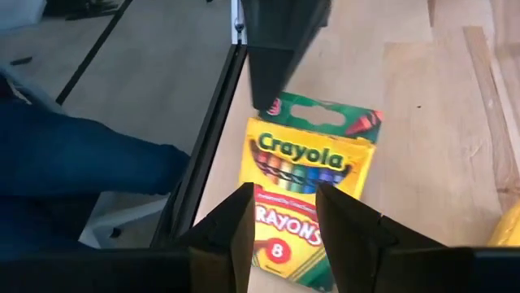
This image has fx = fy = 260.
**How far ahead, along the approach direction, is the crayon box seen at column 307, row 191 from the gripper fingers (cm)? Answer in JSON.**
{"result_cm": 3.2}

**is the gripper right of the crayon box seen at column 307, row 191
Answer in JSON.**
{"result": false}

